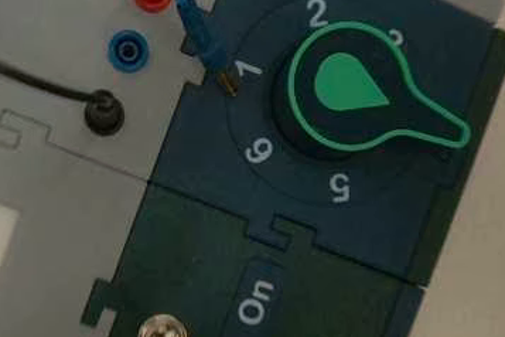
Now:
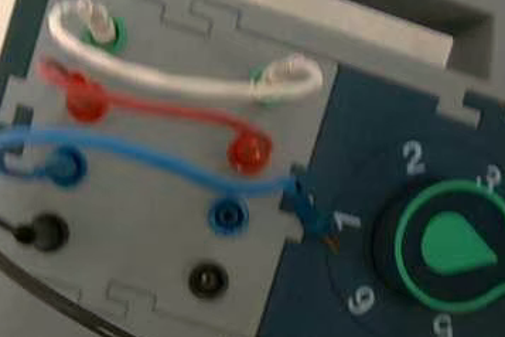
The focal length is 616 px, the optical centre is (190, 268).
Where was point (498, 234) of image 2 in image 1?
[390, 77]
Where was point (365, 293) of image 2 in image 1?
[263, 144]
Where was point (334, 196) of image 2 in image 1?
[237, 40]
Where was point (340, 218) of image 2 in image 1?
[241, 66]
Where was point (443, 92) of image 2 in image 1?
out of view
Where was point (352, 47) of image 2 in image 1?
out of view
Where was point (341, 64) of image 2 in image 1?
out of view
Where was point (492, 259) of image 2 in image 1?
[384, 102]
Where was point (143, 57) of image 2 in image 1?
out of view
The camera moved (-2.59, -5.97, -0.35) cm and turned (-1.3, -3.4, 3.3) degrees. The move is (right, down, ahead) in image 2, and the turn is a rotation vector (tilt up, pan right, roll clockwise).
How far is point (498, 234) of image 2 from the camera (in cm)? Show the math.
In image 1: (390, 77)
Lens distortion: small
Corrected for the turn = (390, 77) rotated by (1.3, 3.4, -3.3) degrees = (421, 45)
Disparity in y = 45 - 234 = -189 px
Pixels from centre = 45 - 268 = -223 px
Depth = (focal length * move down - pixels from centre * move ahead) / disparity = (616 * (-5.97) - (-223) * (-0.35)) / (-189) = (-3677.52 - 78.05) / (-189) = -3755.57 / (-189) = 19.9 cm
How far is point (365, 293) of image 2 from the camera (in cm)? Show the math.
In image 1: (263, 144)
Lens distortion: small
Corrected for the turn = (263, 144) rotated by (1.3, 3.4, -3.3) degrees = (293, 123)
Disparity in y = 123 - 293 = -170 px
Pixels from centre = 123 - 268 = -145 px
Depth = (focal length * move down - pixels from centre * move ahead) / disparity = (616 * (-5.97) - (-145) * (-0.35)) / (-170) = (-3677.52 - 50.75) / (-170) = -3728.27 / (-170) = 21.9 cm
